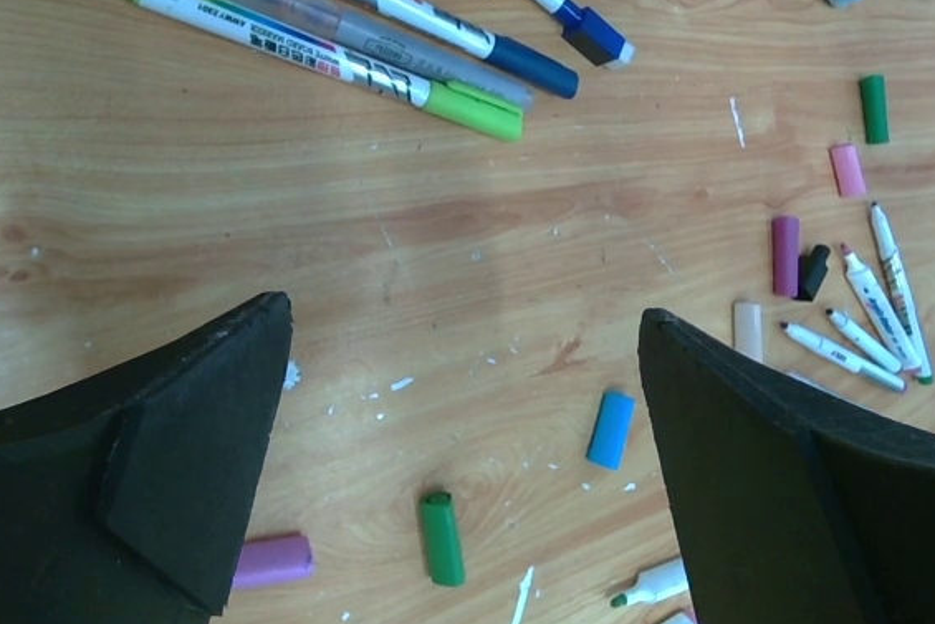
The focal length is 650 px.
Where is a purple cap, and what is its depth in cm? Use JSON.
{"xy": [273, 561], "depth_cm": 19.4}
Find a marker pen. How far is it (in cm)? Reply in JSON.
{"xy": [864, 285], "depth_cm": 37.6}
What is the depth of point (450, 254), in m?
0.24
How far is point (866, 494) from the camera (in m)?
0.06
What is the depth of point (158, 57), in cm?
18.9
